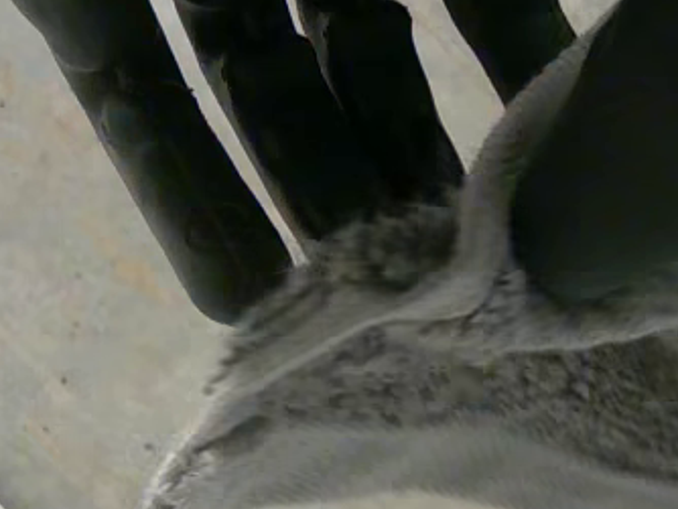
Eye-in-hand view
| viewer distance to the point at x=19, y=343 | 69.6 cm |
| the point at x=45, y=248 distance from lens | 68.0 cm |
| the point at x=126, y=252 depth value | 65.7 cm |
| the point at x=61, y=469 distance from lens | 69.1 cm |
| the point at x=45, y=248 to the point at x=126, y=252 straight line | 7.3 cm |
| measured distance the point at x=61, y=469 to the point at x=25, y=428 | 4.7 cm |
